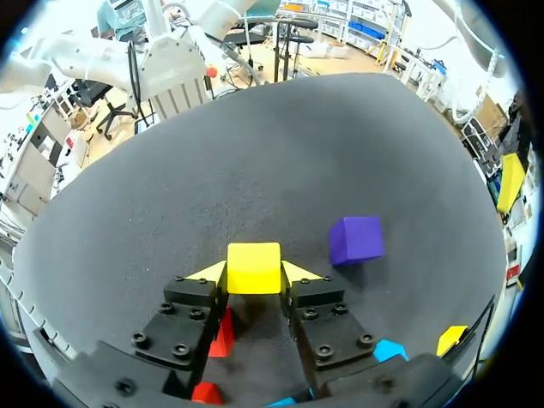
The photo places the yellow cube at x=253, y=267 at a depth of 96 mm.
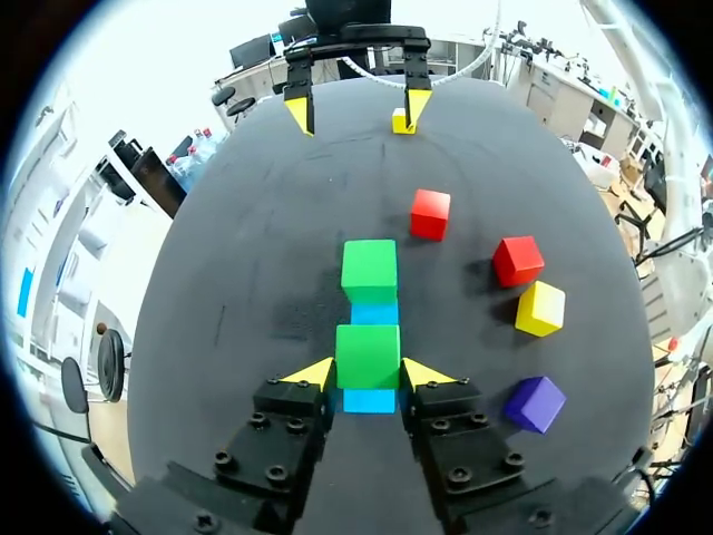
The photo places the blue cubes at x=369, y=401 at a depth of 125 mm.
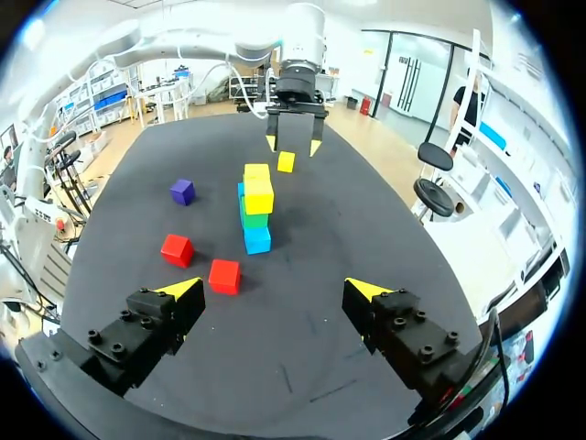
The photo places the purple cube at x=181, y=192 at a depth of 282 mm.
